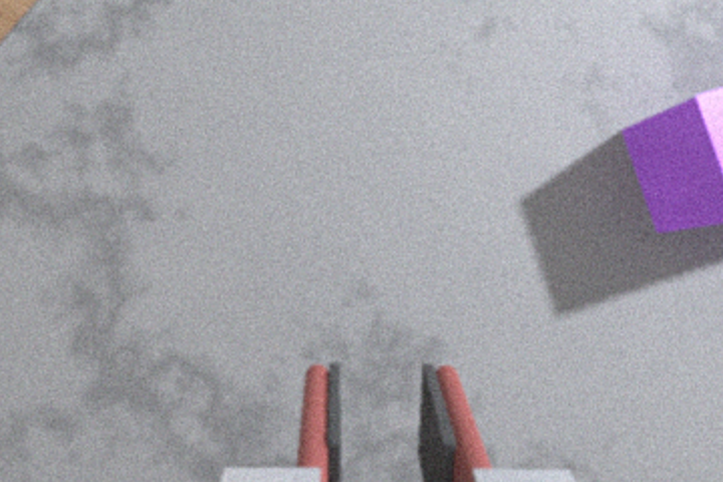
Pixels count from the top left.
> Forward gap along the tool axis between gripper tips and the spot at pixel (143, 388)? Roughly is fine.
About 4 cm
> Should you shift left or right to be lined up with the spot at pixel (649, 81)?
Right
> What forward distance along the gripper's pointing direction separates the fingertips from the spot at pixel (649, 81)? Roughly is fine.
About 9 cm
> Which way is the spot at pixel (143, 388), left or right of the gripper jaws?
Left
> Which vertical way does the arm shift, in its camera's picture, to aim straight at the spot at pixel (649, 81)?
Up
